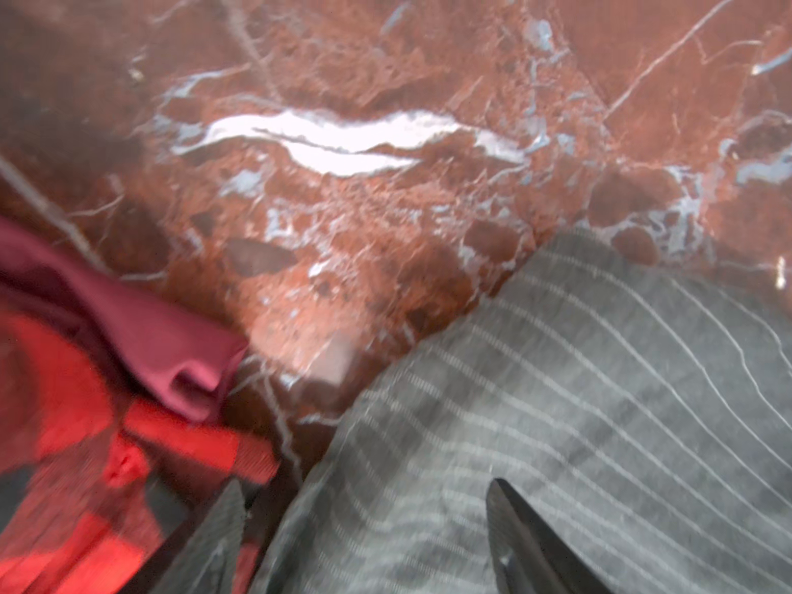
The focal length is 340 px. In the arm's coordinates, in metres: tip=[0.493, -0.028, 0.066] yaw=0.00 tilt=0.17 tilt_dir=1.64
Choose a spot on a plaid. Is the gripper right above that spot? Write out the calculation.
Plaid: at (36, 423)
Spot straight below the gripper: (362, 387)
Offset right in the picture ≈ -0.078 m
Offset up in the picture ≈ 0.026 m, after correcting for the viewing angle (in raw pixels, the point is below the landing spot)
Picture right, in the arm's axes = (cos(yaw), sin(yaw)) = (cos(0.00), sin(0.00)) = (1.000, 0.000)
Picture up, in the arm's axes = (-sin(yaw), cos(yaw)) = (0.000, 1.000)
Move = offset right × picture right + offset up × picture up = -0.078 × (1.000, 0.000) + 0.026 × (0.000, 1.000) = (-0.078, 0.026) m
Goal = tip + move = (0.493, -0.028) + (-0.078, 0.026) = (0.415, -0.002) m
Length of the move = √((-0.078)² + 0.026²) = 0.082 m
Lined up (within 0.02 m)? 0.082 ≥ 0.02, so no
